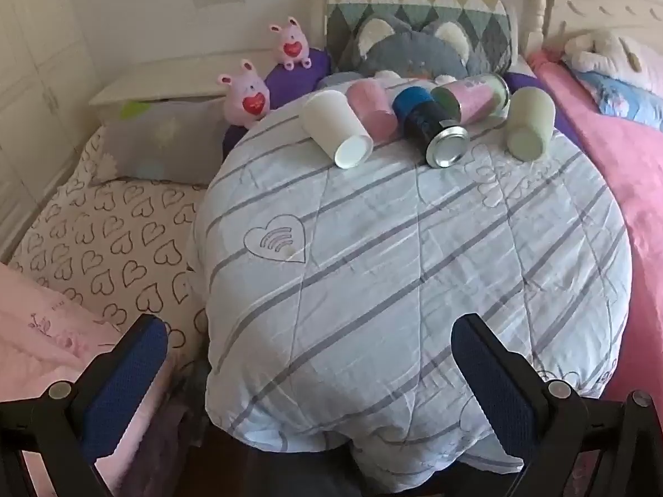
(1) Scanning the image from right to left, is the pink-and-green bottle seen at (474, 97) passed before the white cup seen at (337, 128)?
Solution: Yes.
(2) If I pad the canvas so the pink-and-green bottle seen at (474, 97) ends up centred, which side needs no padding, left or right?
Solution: Left.
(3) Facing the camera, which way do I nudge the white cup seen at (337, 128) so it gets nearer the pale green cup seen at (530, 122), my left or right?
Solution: Left.
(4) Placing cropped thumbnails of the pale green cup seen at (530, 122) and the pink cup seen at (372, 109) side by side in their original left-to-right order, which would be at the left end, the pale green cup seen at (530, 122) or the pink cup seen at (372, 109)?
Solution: The pink cup.
